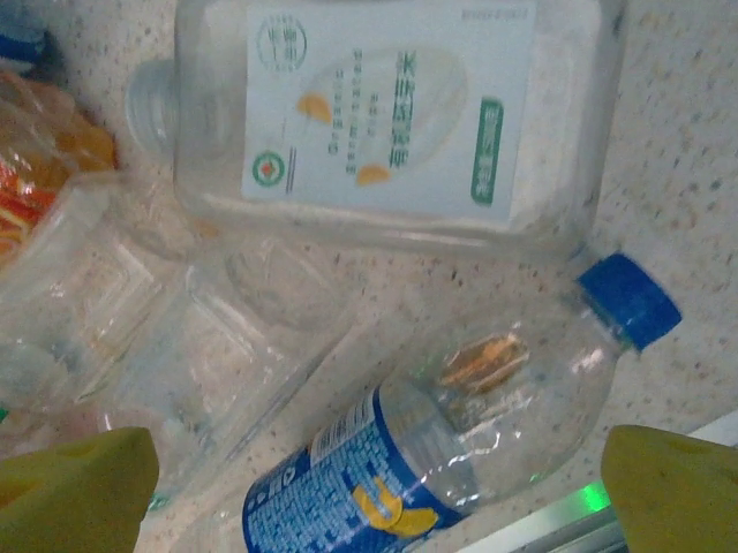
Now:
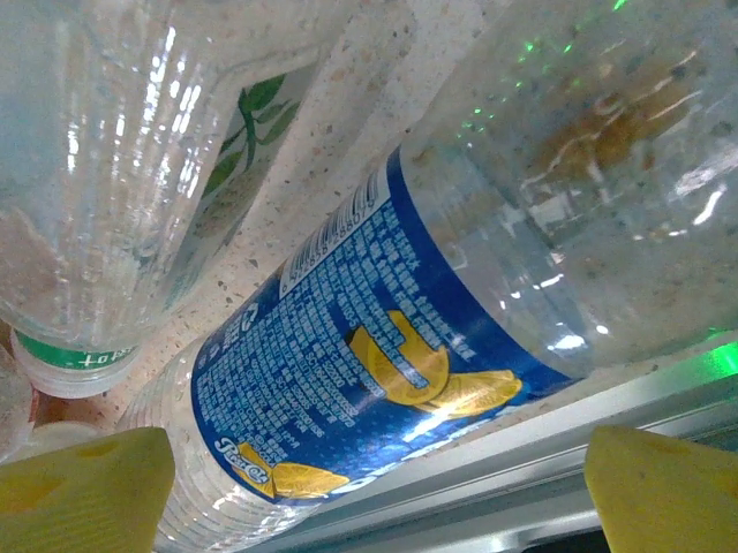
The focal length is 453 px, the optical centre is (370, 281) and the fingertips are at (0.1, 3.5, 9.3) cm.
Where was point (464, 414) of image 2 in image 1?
[410, 534]
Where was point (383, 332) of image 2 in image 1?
[370, 488]
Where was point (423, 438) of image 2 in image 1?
[388, 550]
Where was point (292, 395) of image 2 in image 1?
[316, 525]
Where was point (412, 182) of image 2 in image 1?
[385, 410]
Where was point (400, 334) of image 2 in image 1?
[378, 489]
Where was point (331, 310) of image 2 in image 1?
[343, 475]
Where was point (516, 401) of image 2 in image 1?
[436, 527]
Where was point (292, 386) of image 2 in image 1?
[316, 519]
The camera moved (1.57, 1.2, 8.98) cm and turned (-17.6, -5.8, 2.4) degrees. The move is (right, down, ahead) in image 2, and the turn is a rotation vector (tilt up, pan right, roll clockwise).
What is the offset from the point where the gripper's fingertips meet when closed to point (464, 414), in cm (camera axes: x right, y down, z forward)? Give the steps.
In image 1: (410, 534)
Lens distortion: too large to triangulate
Depth ≈ 7.9 cm
Right of the camera = (x - centre x) · depth / focal length = (464 - 370) · 7.9 / 453 = 1.6 cm
Down from the camera = (y - centre y) · depth / focal length = (414 - 281) · 7.9 / 453 = 2.3 cm
From the fingertips = (right, down, depth) - fingertips = (1.6, 2.3, 7.9) - (0.1, 3.5, 9.3) = (1.5, -1.2, -1.4) cm
Would closing now pinch that exact spot? maybe
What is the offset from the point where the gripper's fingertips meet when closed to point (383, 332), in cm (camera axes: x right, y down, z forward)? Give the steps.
In image 1: (370, 488)
Lens distortion: small
Corrected for the turn = (370, 488) rotated by (17.6, 5.8, -2.4) degrees = (420, 336)
Disparity in x = 420 - 383 = 37 px
Pixels from centre = 420 - 370 = 50 px
Depth = (focal length · move right - pixels from centre · move ahead) / disparity = (453 · 1.57 - 50 · 8.98) / 37 = (711.21 - 449) / 37 = 262.21 / 37 = 7.1 cm
Right of the camera = (x - centre x) · depth / focal length = (383 - 370) · 7.1 / 453 = 0.2 cm
Down from the camera = (y - centre y) · depth / focal length = (332 - 281) · 7.1 / 453 = 0.8 cm
From the fingertips = (right, down, depth) - fingertips = (0.2, 0.8, 7.1) - (0.1, 3.5, 9.3) = (0.1, -2.7, -2.2) cm
Would closing now pinch that exact spot? no
